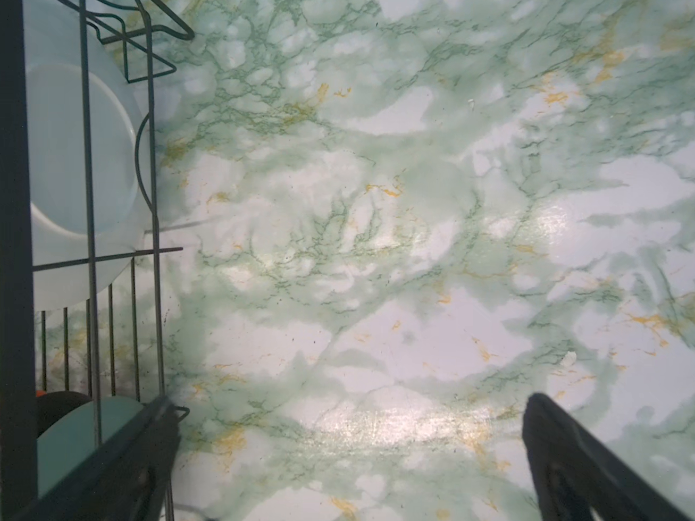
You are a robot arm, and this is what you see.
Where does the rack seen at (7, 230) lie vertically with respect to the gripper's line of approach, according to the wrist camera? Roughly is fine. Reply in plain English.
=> In the wrist view, the vertical jog that puts the tool tip in line with the rack seen at (7, 230) is 24 mm up.
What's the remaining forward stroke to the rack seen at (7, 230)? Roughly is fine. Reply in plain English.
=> For the fingertips to be even with the rack seen at (7, 230), the arm must advance 50 mm.
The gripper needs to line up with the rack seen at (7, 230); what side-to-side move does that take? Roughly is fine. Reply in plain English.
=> For the fingers to line up with the rack seen at (7, 230), the hand should shift 123 mm to the left.
